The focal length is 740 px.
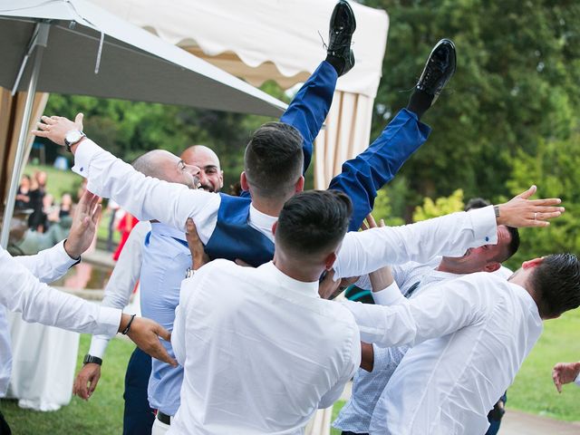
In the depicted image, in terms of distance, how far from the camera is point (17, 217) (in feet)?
37.3

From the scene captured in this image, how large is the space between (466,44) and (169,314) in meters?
20.7

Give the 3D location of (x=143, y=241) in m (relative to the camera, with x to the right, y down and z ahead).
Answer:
(-0.71, 0.12, 3.58)

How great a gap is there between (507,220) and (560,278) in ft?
1.14

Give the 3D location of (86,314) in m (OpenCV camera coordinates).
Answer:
(-0.71, 0.34, 2.61)

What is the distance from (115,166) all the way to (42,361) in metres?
4.16

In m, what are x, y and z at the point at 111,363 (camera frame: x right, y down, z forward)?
(-1.94, 1.59, 8.09)

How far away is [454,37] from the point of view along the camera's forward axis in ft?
74.9

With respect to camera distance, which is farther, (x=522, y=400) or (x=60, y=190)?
(x=60, y=190)

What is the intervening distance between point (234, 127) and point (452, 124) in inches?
402

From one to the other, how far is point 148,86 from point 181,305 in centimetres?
328

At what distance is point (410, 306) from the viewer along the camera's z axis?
242 centimetres

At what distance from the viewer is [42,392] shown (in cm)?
612

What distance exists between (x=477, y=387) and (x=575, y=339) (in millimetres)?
10739

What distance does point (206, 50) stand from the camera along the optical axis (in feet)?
17.9

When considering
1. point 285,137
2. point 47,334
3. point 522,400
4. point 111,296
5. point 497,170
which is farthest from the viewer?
point 497,170

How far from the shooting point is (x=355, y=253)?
235 cm

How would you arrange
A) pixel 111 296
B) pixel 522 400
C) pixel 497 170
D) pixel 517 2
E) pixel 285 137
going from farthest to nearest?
pixel 497 170 → pixel 517 2 → pixel 522 400 → pixel 111 296 → pixel 285 137

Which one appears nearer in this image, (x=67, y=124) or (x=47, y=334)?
(x=67, y=124)

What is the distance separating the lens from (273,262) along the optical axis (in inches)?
82.2

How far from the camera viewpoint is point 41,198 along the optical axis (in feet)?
57.1

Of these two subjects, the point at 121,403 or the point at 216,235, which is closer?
the point at 216,235

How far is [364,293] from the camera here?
14.8ft
